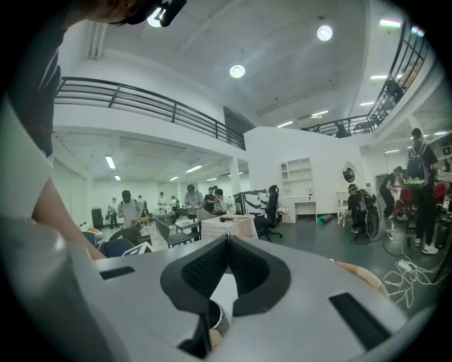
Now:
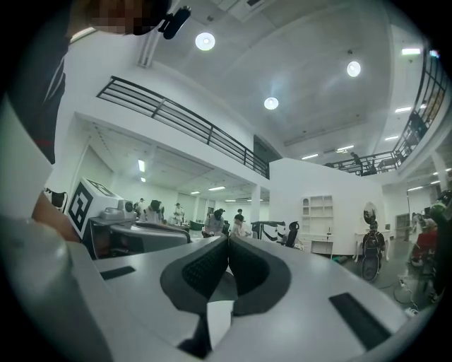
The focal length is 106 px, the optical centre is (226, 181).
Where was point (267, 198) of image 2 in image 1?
[246, 170]
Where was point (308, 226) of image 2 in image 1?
[289, 190]
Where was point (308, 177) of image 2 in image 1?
[283, 142]
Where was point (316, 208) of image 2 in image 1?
[294, 172]
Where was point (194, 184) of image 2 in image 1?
[171, 170]
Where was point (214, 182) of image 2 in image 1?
[189, 163]
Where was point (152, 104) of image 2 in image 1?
[107, 94]
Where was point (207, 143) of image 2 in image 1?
[173, 121]
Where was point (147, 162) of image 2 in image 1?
[115, 157]
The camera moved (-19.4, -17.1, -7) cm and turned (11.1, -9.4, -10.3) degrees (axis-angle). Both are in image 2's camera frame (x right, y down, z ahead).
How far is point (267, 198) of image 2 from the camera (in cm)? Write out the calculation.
In image 1: (246, 170)
Lens distortion: small
Corrected for the turn = (246, 170) rotated by (-11.1, 9.4, 10.3) degrees = (265, 196)
Shift in x = 265 - 267 = -2 px, too small to triangulate
Depth by eye: about 703.1 cm
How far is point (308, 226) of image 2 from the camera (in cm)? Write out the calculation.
In image 1: (289, 190)
Lens distortion: too large to triangulate
Depth by eye: about 314.8 cm
